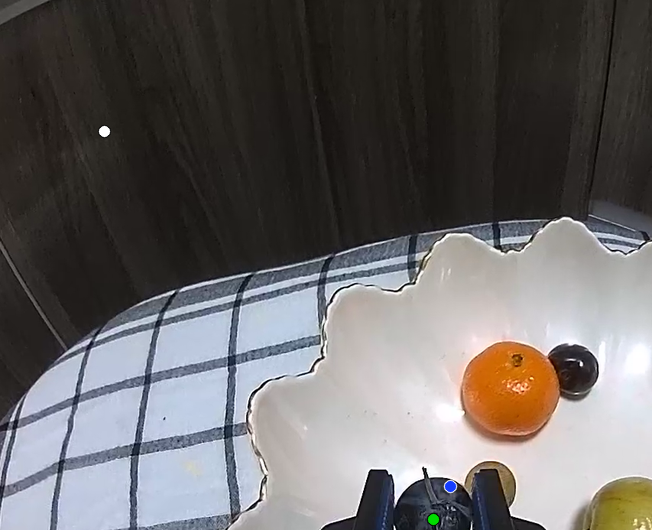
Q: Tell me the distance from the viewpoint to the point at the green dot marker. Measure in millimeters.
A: 101mm
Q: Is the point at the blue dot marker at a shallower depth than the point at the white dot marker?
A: Yes
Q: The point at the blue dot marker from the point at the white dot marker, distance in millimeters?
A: 462mm
